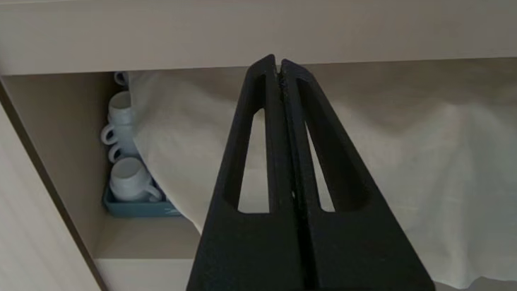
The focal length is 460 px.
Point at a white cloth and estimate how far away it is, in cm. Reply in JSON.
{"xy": [459, 125], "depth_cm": 68.7}
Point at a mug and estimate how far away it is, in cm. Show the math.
Location: (133, 188)
Edge pixels: (135, 158), (135, 201)
Apparent size = 201 - 158 = 43 px
Actual size ≈ 7.5 cm
Distance from the camera = focal length * actual size / apparent size = 460 * 7.5 / 43 = 80.2 cm
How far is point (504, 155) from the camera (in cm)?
70.4
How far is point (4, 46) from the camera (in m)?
0.500
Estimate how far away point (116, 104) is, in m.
0.816
